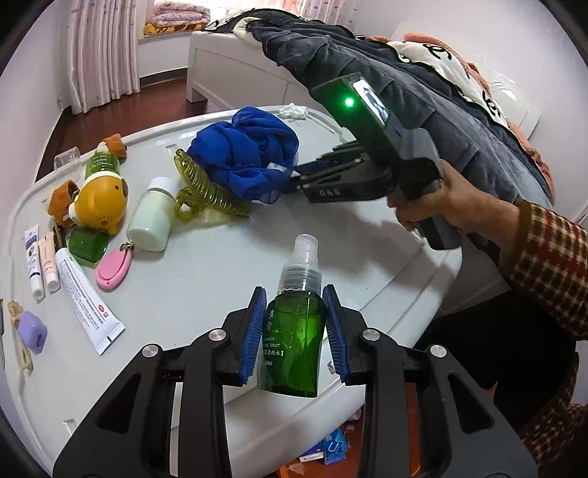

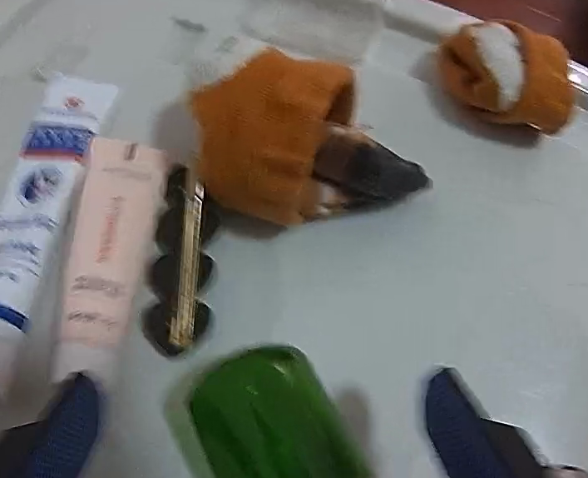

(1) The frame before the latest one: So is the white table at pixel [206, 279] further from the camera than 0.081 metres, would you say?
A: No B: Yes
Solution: B
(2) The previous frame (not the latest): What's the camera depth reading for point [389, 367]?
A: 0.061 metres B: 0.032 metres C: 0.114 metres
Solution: A
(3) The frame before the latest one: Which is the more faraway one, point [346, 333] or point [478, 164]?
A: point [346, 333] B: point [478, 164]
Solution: B
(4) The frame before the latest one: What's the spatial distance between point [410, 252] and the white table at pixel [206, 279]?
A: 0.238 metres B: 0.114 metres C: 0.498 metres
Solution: A
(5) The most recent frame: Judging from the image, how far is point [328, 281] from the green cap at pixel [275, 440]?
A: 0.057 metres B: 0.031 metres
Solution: A
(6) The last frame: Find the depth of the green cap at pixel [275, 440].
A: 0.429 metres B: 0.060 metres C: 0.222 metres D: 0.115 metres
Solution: D
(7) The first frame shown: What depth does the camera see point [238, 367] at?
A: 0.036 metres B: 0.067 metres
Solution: B
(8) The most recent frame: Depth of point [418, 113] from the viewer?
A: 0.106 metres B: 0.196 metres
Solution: B
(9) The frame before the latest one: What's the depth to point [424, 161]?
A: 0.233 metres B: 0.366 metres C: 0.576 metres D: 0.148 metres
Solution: D
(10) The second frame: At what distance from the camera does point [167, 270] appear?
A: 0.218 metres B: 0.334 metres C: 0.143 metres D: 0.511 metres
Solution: C
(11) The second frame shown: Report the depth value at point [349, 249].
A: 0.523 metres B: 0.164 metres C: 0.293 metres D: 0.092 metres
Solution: B
